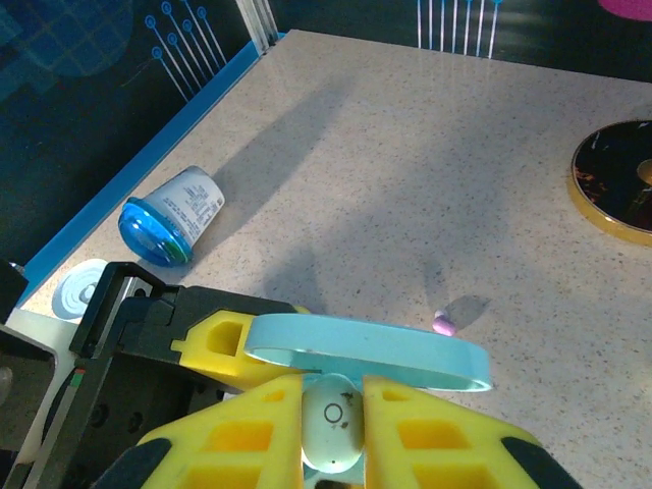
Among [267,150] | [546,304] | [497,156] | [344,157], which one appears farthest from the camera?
[267,150]

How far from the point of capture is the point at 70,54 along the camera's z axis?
20.83 inches

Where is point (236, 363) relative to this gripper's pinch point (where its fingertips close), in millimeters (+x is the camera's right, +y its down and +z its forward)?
(-29, 0, 27)

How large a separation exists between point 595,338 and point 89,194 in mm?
687

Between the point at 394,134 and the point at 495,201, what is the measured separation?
166mm

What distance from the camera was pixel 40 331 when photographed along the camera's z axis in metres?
0.121

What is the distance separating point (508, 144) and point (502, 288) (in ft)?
0.642

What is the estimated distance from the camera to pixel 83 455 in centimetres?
11.2

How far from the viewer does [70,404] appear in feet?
0.383

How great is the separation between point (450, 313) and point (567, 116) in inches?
11.76

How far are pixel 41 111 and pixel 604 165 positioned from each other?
0.688 metres

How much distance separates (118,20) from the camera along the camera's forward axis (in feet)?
1.841

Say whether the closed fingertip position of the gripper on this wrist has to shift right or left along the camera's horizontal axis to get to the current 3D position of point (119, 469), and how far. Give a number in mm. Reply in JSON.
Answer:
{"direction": "left", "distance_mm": 31}

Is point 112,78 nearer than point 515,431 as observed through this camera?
No

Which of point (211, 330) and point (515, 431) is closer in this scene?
point (515, 431)

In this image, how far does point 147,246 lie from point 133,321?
390 millimetres

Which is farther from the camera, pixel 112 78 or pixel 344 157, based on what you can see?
pixel 112 78

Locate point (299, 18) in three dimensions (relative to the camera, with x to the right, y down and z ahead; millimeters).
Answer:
(-51, -414, 713)

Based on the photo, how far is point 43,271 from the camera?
0.566m

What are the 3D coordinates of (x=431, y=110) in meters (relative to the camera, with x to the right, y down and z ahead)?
(0.142, -0.189, 0.543)

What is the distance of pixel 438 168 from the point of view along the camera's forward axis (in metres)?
0.487

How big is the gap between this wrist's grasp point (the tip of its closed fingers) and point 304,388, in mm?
9

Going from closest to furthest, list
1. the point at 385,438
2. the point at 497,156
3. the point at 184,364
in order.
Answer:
the point at 385,438 → the point at 184,364 → the point at 497,156

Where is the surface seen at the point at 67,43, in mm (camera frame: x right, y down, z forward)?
(-343, -271, 521)

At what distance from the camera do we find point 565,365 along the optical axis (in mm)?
342

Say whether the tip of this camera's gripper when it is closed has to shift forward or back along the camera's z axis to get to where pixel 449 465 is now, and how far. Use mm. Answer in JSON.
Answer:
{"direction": "back", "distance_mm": 36}

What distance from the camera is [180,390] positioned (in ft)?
0.481
